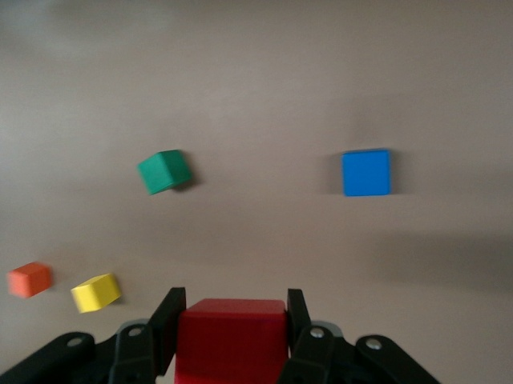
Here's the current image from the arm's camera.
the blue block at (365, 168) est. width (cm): 5.0
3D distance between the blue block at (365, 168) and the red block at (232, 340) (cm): 25.4
